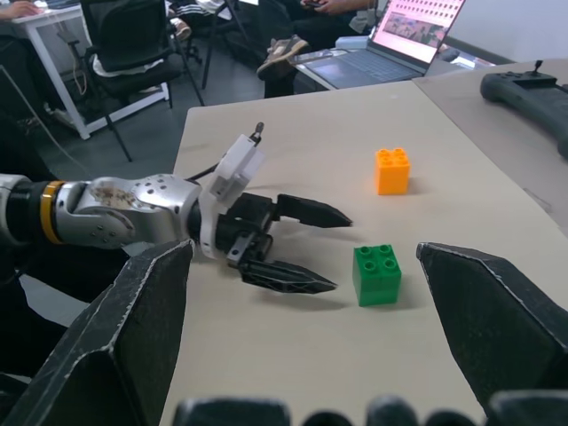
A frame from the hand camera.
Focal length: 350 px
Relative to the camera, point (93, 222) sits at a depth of 297 millimeters.
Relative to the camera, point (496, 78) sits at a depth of 509 millimeters.
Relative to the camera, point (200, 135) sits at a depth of 532 millimeters.
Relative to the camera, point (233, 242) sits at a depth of 291 millimeters.
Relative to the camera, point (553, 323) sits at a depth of 61 millimeters.
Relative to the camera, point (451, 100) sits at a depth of 546 millimeters.
